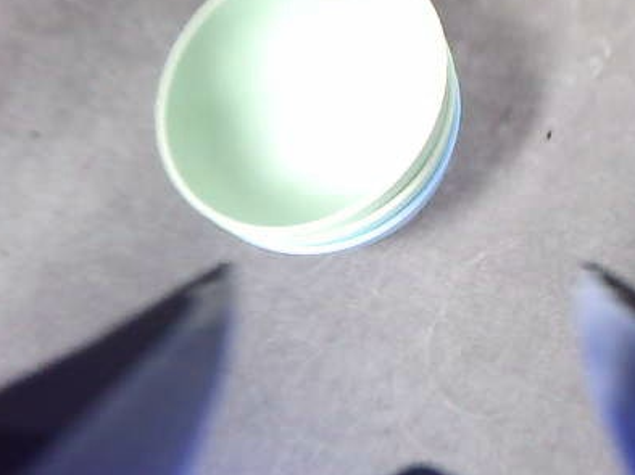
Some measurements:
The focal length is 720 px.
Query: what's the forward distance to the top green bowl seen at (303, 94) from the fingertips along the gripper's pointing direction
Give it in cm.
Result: About 25.4 centimeters
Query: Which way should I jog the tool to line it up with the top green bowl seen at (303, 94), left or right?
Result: Left
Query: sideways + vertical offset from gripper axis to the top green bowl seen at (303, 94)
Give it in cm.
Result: Left by 5.5 centimeters, down by 4.4 centimeters
